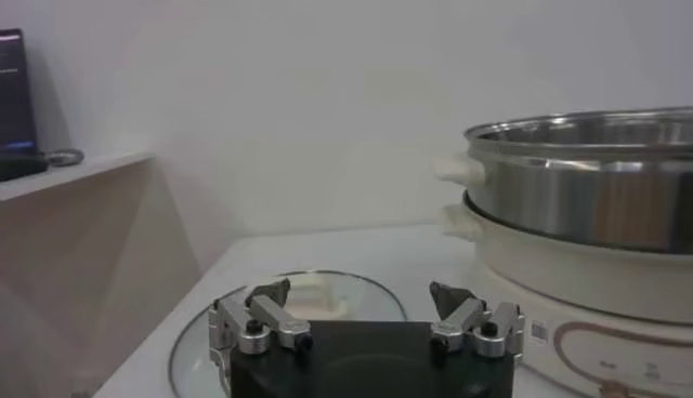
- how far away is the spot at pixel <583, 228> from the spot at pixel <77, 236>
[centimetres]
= 100.7
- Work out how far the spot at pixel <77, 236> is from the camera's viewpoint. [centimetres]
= 84.1
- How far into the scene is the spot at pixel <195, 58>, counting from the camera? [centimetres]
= 70.7
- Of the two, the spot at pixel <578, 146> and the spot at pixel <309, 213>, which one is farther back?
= spot at pixel <309, 213>
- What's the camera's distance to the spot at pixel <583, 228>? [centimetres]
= 26.1
